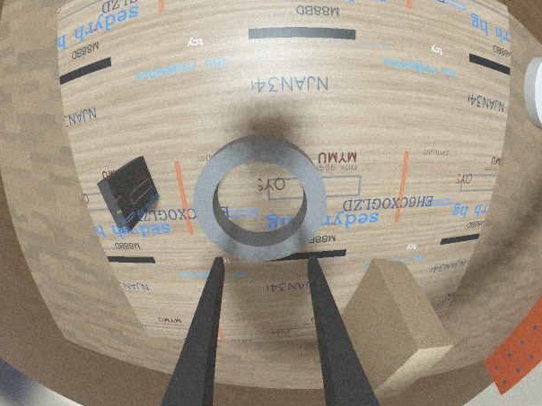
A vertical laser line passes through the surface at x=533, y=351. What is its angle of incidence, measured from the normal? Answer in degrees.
90 deg
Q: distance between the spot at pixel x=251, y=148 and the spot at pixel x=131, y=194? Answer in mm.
100 millimetres
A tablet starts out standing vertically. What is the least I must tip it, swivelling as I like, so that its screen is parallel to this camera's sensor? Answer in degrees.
65 deg
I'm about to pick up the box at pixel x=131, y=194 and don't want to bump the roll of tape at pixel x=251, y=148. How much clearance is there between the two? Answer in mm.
41 millimetres
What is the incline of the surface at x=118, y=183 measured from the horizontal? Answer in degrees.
90 deg
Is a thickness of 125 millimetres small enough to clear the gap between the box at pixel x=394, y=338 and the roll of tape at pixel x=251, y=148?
no
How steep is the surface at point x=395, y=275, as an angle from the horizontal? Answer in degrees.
90 deg
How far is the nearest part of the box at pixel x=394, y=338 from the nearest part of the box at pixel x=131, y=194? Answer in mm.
226 millimetres
